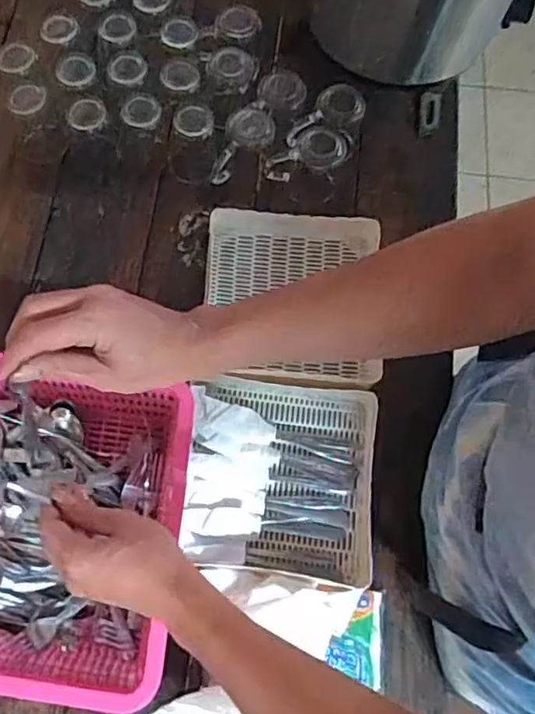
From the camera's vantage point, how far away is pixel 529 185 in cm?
172.1

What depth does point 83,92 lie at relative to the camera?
745mm

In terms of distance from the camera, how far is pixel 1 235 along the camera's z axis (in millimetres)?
762

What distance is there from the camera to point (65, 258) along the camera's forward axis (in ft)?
2.582

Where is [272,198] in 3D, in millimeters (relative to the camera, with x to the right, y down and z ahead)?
(3, -215, 829)

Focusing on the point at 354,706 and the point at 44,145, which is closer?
the point at 354,706

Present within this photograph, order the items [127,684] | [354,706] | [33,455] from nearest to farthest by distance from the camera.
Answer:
[354,706] → [127,684] → [33,455]

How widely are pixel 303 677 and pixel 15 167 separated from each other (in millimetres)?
685

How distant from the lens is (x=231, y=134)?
0.793 m

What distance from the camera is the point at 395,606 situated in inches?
27.50

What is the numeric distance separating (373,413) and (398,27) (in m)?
0.509

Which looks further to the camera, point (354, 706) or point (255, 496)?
point (255, 496)

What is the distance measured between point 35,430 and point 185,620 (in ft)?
0.992

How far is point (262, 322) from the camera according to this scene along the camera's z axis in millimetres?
453

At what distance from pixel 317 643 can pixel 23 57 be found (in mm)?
774

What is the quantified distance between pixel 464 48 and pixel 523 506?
62.6 centimetres

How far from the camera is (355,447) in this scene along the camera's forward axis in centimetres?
73.8

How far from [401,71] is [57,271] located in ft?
1.862

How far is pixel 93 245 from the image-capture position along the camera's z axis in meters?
0.803

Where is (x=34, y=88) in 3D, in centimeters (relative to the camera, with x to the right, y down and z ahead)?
(-29.7, -34.2, 73.7)

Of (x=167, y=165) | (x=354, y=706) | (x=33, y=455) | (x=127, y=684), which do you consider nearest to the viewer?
(x=354, y=706)

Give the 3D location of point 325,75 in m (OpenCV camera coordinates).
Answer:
(0.078, -0.399, 0.875)
